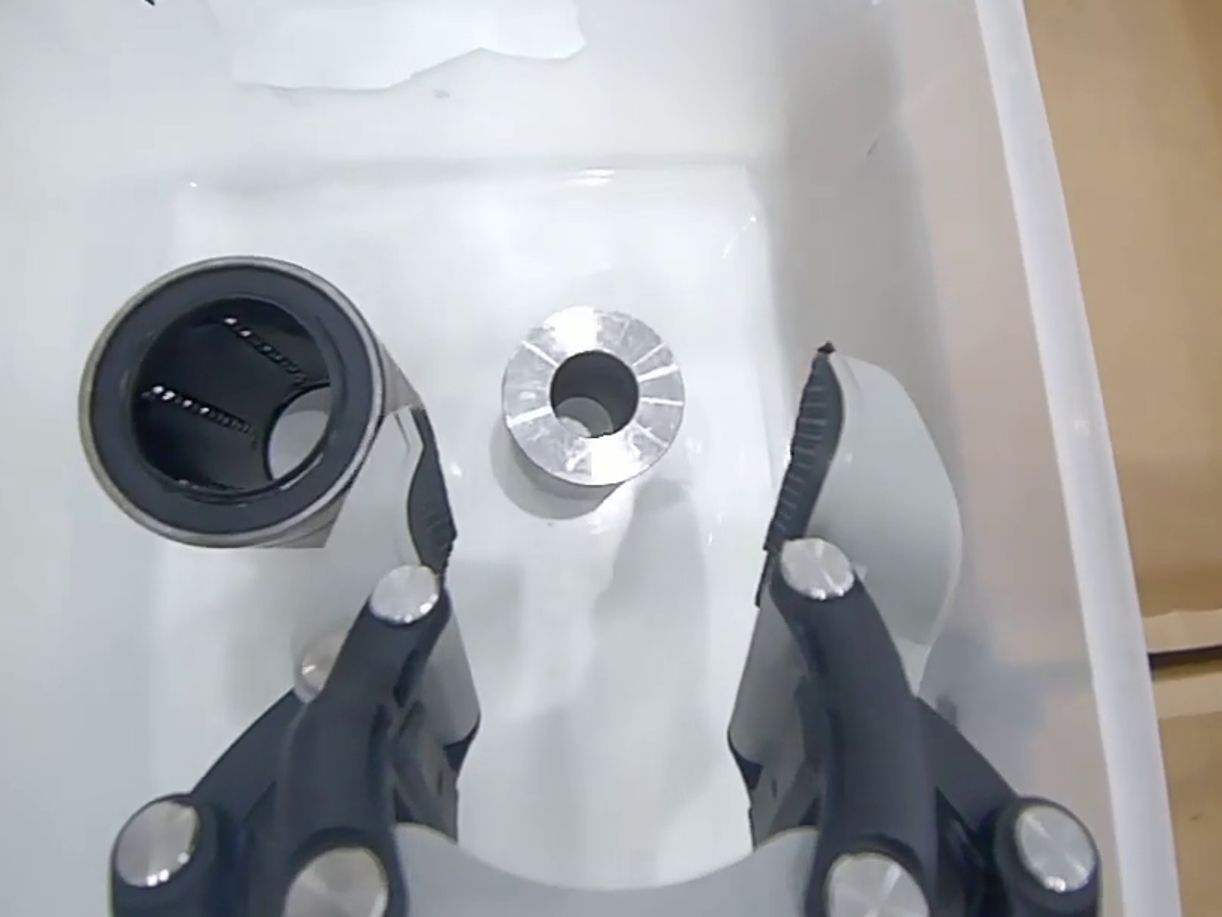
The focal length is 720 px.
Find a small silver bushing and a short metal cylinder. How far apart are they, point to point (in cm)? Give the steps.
Small silver bushing: at (593, 387), depth ~ 15.7 cm
Short metal cylinder: at (238, 392), depth ~ 15.8 cm
Offset across the image ~ 7.8 cm
Depth offset = 15.8 - 15.7 = 0.1 cm
Straight-line distance = sqrt(offset across the image**2 + depth offset**2) = sqrt(7.8**2 + 0.1**2) = 7.8 cm
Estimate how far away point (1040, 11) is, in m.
0.24
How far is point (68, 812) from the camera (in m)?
0.15
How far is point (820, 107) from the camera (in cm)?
18.4
